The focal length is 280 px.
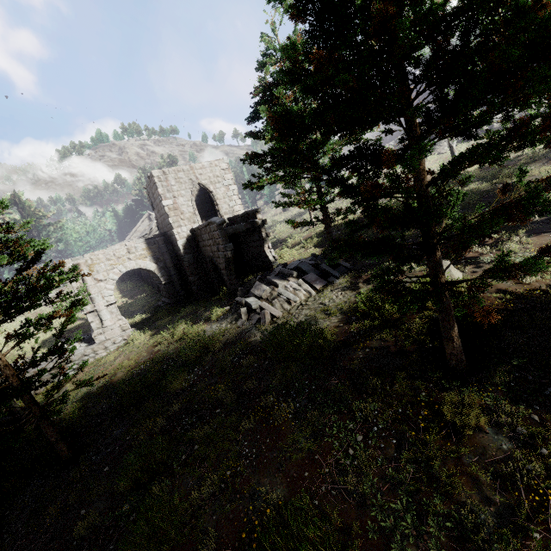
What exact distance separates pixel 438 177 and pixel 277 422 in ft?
20.2

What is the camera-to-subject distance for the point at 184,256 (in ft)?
67.4

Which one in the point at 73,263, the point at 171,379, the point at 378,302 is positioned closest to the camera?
the point at 378,302

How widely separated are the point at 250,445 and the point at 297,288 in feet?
25.0

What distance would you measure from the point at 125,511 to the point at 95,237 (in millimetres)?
61687

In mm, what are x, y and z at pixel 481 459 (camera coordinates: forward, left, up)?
(4363, -3266, -2911)

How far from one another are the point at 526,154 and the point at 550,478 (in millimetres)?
24553

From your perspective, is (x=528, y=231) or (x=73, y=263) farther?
(x=73, y=263)

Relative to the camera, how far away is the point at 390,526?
4.12 meters

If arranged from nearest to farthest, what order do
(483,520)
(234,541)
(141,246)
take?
(483,520) < (234,541) < (141,246)

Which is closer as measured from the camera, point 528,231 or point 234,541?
point 234,541

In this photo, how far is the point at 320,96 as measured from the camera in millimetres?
3367

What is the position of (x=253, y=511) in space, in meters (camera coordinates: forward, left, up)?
(4.89, 0.39, -4.19)

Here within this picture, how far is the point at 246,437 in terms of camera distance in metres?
6.44

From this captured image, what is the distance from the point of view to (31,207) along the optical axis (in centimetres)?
3847

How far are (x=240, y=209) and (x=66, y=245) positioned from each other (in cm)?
4437

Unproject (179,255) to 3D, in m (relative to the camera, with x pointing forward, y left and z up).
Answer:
(21.45, 7.48, 1.58)

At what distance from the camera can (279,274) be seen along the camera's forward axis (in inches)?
587

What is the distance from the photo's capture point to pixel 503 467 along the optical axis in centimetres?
411

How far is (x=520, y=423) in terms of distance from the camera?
4629 mm

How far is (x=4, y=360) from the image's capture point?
838 cm

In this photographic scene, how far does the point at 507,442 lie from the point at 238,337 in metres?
9.09
